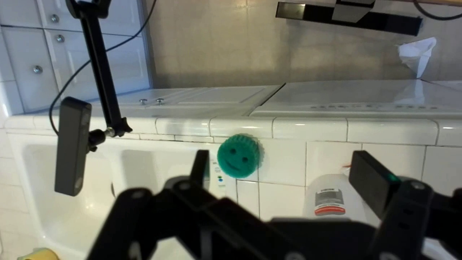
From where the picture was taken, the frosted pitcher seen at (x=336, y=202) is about 47.6 cm away.
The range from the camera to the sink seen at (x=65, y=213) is 114.8 cm.
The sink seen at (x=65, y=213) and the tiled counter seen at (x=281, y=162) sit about 103.0 cm from each other.
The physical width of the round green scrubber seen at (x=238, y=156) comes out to 11.0 cm.
